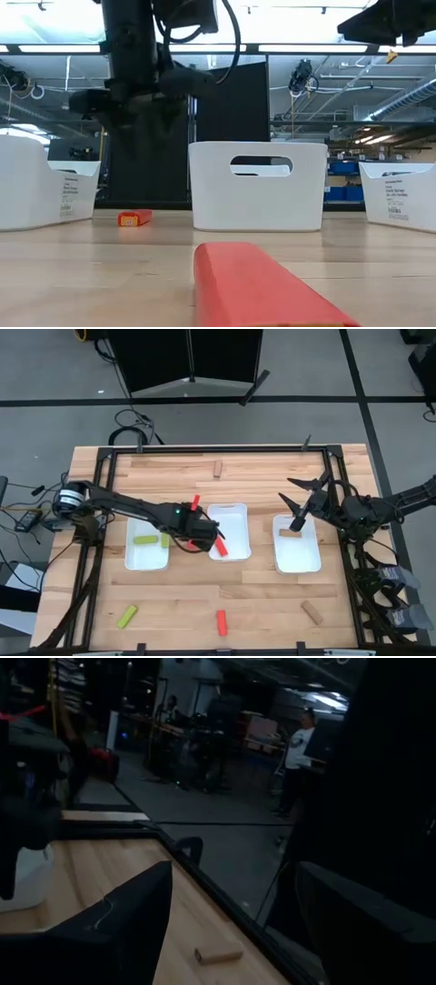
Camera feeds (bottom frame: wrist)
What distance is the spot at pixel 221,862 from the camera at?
2.98 meters
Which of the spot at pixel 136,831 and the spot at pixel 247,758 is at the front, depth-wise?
the spot at pixel 136,831
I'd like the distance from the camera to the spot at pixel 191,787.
5.23 meters
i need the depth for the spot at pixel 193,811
4.19 meters
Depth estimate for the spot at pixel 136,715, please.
5.07 meters
